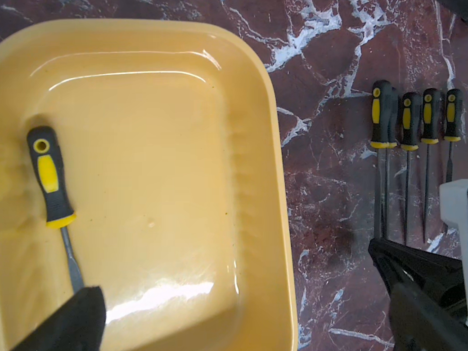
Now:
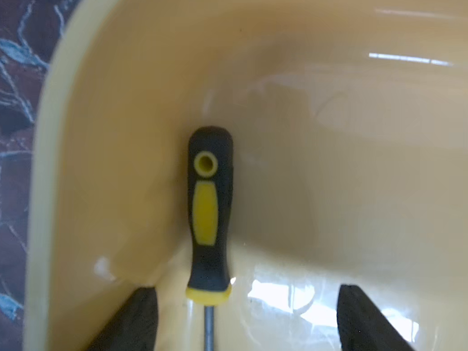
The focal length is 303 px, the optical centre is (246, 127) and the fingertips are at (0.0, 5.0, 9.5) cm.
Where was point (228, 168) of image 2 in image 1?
[56, 146]
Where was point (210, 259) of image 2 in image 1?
[57, 198]
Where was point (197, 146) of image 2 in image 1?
[33, 137]
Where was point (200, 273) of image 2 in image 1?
[52, 207]
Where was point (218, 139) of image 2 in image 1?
[45, 131]
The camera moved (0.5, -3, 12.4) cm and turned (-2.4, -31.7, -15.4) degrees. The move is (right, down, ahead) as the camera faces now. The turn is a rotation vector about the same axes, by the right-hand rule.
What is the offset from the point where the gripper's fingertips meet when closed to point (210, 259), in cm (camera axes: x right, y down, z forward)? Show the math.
Match in image 1: (57, 198)
Lens distortion: small
With the camera's turn undone = (57, 198) rotated by (2.4, 31.7, 15.4) degrees = (235, 151)
Parallax in y = 151 - 259 = -108 px
Pixels from centre = 151 - 127 = 24 px
Depth = (focal length * move down - pixels from centre * move ahead) / parallax = (303 * (-3) - 24 * 12.4) / (-108) = (-909 - 297.6) / (-108) = -1206.6 / (-108) = 11.2 cm
Right of the camera: about -1.3 cm
Down from the camera: about 4.6 cm
From the fingertips = (right, down, depth) - fingertips = (-1.3, 4.6, 11.2) - (0.0, 5.0, 9.5) = (-1.3, -0.4, 1.7) cm
Between the fingers? no
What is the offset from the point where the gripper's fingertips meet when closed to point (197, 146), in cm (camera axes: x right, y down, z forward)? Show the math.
Match in image 1: (33, 137)
Lens distortion: small
With the camera's turn undone = (33, 137) rotated by (2.4, 31.7, 15.4) degrees = (232, 97)
Parallax in y = 97 - 146 = -49 px
Pixels from centre = 97 - 127 = -30 px
Depth = (focal length * move down - pixels from centre * move ahead) / parallax = (303 * (-3) - (-30) * 12.4) / (-49) = (-909 - (-372)) / (-49) = -537 / (-49) = 11.0 cm
Right of the camera = (x - centre x) * depth / focal length = (197 - 246) * 11.0 / 303 = -1.8 cm
Down from the camera = (y - centre y) * depth / focal length = (146 - 127) * 11.0 / 303 = 0.7 cm
From the fingertips = (right, down, depth) - fingertips = (-1.8, 0.7, 11.0) - (0.0, 5.0, 9.5) = (-1.8, -4.3, 1.5) cm
Between the fingers? no
